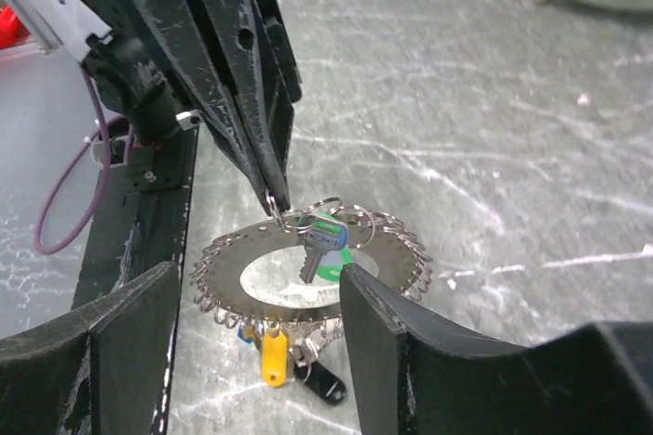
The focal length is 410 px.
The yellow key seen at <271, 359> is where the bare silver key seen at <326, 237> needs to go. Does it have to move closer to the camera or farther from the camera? farther
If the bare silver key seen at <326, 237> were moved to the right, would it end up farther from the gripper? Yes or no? yes
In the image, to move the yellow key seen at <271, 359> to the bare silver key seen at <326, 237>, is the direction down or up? up
